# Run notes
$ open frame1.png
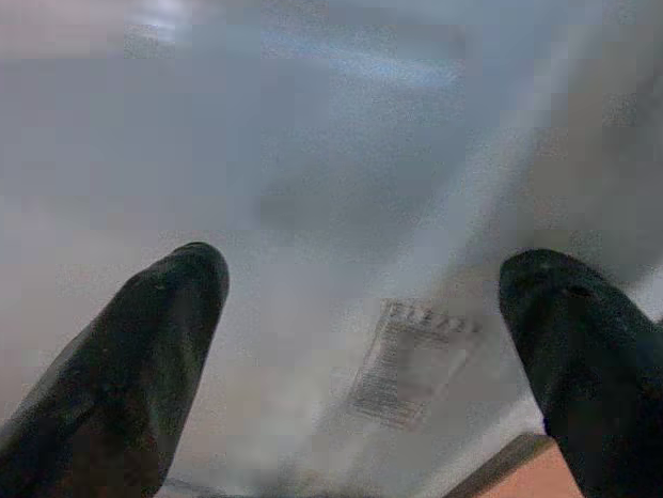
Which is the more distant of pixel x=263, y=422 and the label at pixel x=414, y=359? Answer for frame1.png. Pixel x=263, y=422
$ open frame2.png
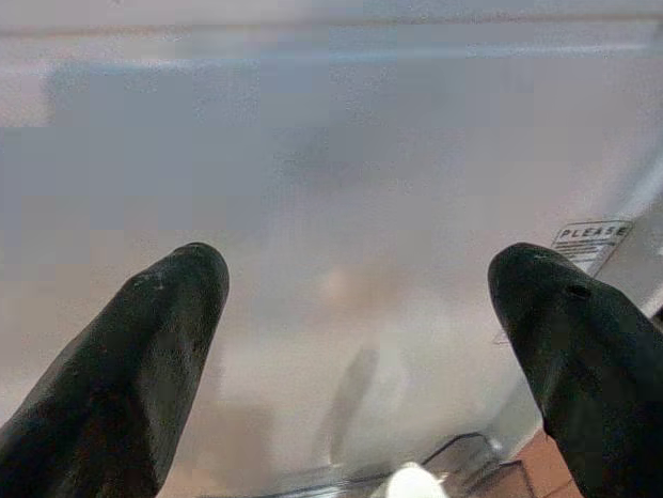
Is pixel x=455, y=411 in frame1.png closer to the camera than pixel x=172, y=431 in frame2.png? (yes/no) No
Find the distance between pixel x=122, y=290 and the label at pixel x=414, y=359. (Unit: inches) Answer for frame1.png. 3.9 inches
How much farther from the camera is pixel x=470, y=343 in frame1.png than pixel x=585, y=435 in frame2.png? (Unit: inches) 2.3 inches
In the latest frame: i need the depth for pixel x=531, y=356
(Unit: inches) 3.3 inches
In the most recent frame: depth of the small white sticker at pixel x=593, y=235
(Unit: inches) 8.0 inches
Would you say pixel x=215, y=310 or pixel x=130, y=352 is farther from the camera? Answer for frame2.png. Pixel x=215, y=310
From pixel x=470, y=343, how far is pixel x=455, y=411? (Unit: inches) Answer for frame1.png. 1.3 inches
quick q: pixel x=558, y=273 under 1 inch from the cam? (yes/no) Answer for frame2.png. No
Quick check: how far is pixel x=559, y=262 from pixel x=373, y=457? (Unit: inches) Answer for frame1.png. 5.8 inches
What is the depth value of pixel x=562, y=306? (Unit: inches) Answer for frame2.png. 3.0 inches
